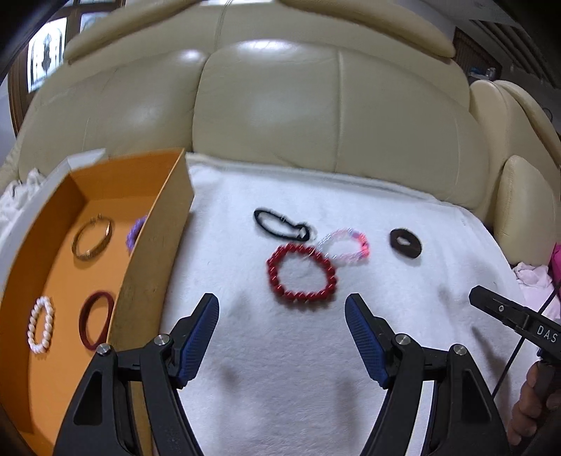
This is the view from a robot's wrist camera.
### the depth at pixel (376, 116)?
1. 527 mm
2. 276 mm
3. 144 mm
2

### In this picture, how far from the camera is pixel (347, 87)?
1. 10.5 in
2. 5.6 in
1

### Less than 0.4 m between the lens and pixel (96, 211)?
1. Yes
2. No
1

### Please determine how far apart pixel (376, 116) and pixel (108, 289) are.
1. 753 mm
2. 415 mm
2

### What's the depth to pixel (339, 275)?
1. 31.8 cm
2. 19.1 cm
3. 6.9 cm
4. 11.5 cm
2

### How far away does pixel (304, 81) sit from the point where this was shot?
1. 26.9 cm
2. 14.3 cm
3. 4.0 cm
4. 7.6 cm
1

